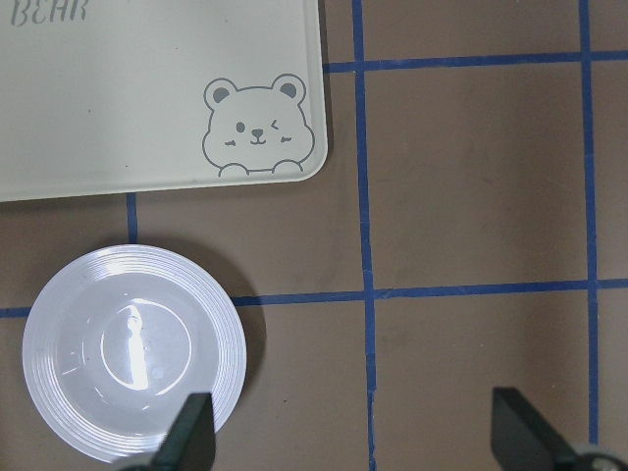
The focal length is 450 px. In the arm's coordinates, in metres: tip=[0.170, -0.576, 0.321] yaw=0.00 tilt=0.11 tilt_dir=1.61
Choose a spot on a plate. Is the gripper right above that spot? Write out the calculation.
Plate: pixel (131, 331)
Where the gripper would land: (330, 296)
Gap right in the picture ≈ -0.209 m
Gap up in the picture ≈ -0.032 m
Picture right, in the arm's axes = (cos(yaw), sin(yaw)) = (cos(0.00), sin(0.00)) = (1.000, 0.000)
Picture up, in the arm's axes = (-sin(yaw), cos(yaw)) = (0.000, 1.000)
Move = gap right × picture right + gap up × picture up = -0.209 × (1.000, 0.000) + (-0.032) × (0.000, 1.000) = (-0.209, -0.032) m
Goal = tip + move = (0.170, -0.576) + (-0.209, -0.032) = (-0.039, -0.608) m
Length of the move = √((-0.209)² + (-0.032)²) = 0.211 m
Lined up (within 0.02 m)? 0.211 ≥ 0.02, so no
